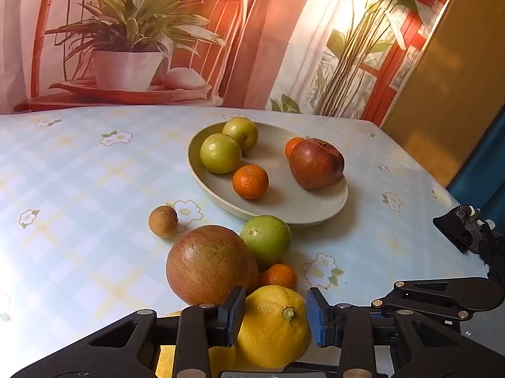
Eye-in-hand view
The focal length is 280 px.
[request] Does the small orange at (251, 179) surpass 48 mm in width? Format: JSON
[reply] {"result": false}
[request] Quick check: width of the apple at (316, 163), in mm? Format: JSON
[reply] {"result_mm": 64}
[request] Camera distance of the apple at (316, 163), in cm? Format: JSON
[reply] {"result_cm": 30.4}
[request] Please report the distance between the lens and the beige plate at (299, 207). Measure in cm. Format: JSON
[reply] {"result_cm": 31.8}
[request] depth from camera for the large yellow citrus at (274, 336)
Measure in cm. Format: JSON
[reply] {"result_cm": 15.0}
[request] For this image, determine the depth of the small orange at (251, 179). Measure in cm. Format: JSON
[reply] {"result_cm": 28.2}
